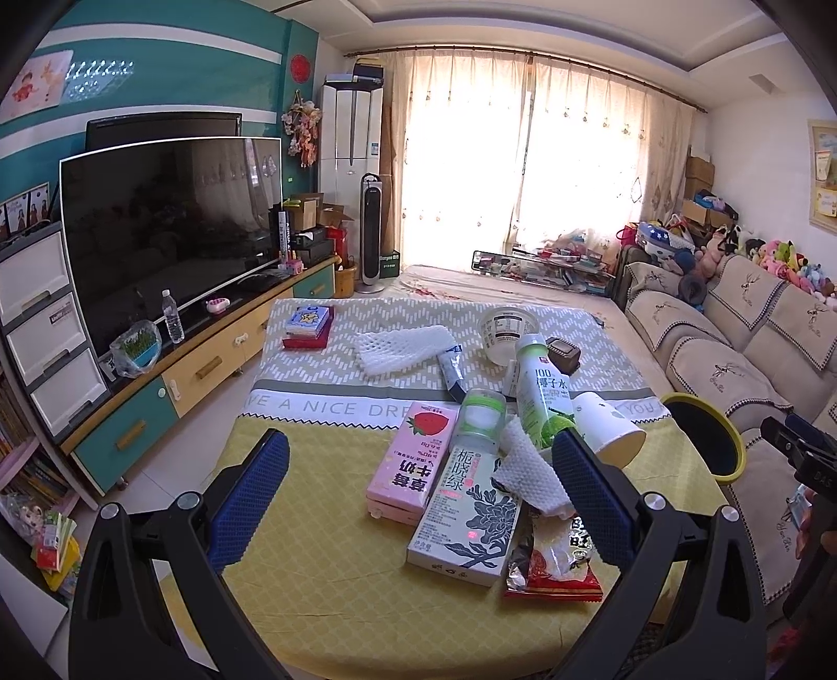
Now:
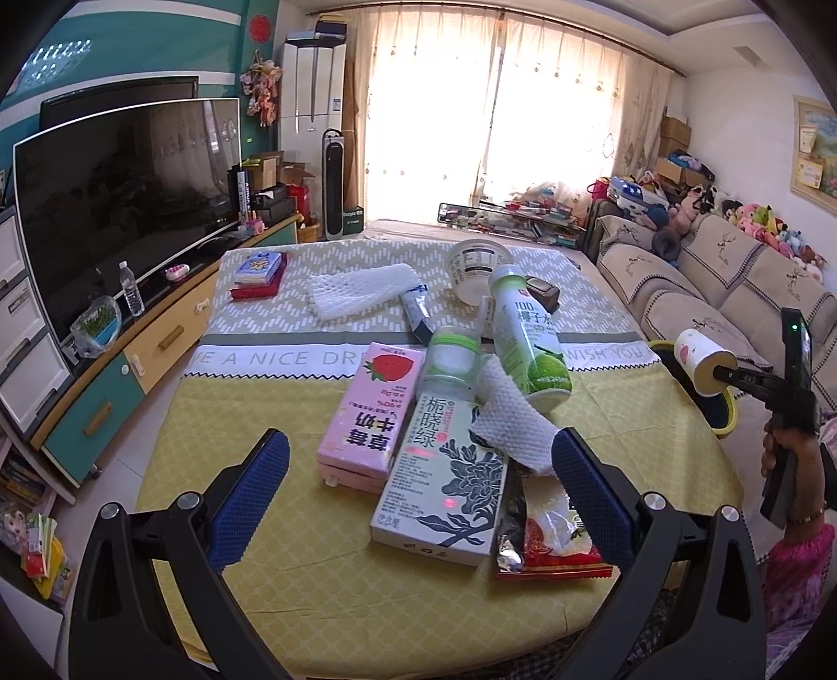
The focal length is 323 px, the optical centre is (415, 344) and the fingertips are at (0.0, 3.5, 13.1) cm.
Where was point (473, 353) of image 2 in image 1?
[498, 412]
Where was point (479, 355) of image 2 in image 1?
[504, 414]
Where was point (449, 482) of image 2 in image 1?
[472, 518]
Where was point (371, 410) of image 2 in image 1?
[412, 459]
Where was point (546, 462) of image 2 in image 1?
[552, 504]
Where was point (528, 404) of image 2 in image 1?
[540, 457]
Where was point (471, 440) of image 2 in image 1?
[492, 486]
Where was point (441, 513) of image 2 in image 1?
[464, 542]
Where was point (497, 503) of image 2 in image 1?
[509, 536]
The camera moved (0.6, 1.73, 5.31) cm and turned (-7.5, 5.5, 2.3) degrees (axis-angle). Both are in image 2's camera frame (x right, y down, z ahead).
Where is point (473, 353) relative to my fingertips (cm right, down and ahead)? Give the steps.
In image 1: (498, 412)
Lens distortion: too large to triangulate
Depth ~ 26.7 cm
Right of the camera = (x - centre x) * depth / focal length = (473 - 415) * 26.7 / 323 = 4.8 cm
Down from the camera = (y - centre y) * depth / focal length = (353 - 344) * 26.7 / 323 = 0.7 cm
Offset = (right, down, depth) - fingertips = (4.8, 0.7, 26.7) - (0.0, 3.5, 13.1) = (4.8, -2.8, 13.6) cm
Is that point where the fingertips would close? no
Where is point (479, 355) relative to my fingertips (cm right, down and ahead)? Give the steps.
In image 1: (504, 414)
Lens distortion: too large to triangulate
Depth ~ 27.2 cm
Right of the camera = (x - centre x) * depth / focal length = (479 - 415) * 27.2 / 323 = 5.4 cm
Down from the camera = (y - centre y) * depth / focal length = (355 - 344) * 27.2 / 323 = 0.9 cm
Offset = (right, down, depth) - fingertips = (5.4, 0.9, 27.2) - (0.0, 3.5, 13.1) = (5.4, -2.6, 14.1) cm
Is that point where the fingertips would close? no
